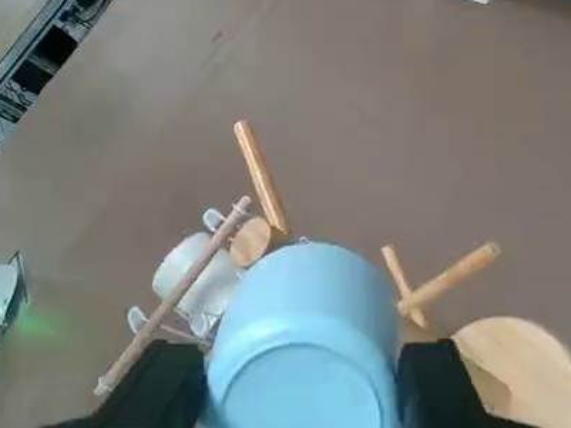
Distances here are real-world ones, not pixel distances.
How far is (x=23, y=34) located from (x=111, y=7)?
72.3cm

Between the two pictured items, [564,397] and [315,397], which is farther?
[564,397]

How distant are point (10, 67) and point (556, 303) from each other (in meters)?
2.288

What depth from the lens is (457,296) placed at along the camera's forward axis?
1.819 feet

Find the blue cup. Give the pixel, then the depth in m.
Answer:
[302,391], 0.131 m

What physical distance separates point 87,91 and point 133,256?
0.692 meters

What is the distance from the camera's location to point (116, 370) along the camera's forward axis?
1.875 feet

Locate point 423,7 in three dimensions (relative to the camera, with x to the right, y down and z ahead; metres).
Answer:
(0.203, -0.303, 0.777)

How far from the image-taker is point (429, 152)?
0.657 metres

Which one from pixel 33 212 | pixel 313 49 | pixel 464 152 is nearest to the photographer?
pixel 464 152

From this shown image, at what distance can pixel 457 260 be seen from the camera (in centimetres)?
57.2

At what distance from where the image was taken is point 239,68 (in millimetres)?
1035

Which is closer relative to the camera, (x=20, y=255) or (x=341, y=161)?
(x=341, y=161)

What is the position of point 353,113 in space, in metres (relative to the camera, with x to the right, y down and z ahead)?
(0.099, -0.145, 0.778)

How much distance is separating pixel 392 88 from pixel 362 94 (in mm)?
50

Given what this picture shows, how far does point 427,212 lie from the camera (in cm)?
62.2

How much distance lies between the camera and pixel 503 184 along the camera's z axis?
1.879 feet

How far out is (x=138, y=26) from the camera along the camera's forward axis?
1472mm
